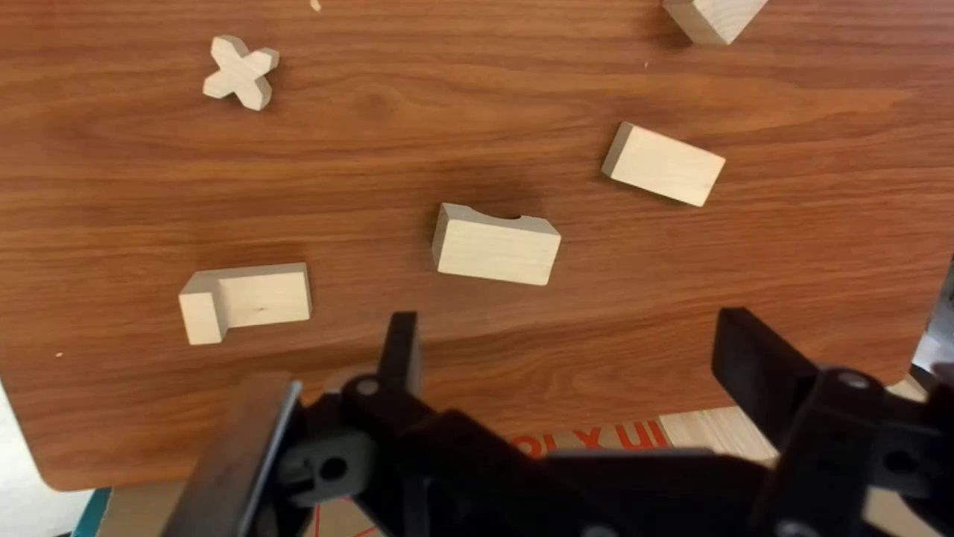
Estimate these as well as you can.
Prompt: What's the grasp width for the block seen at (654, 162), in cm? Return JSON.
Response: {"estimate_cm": 3.0}

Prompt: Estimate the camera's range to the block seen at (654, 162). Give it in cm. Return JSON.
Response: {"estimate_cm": 29.7}

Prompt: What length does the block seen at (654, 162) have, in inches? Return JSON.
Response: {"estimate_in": 2.4}

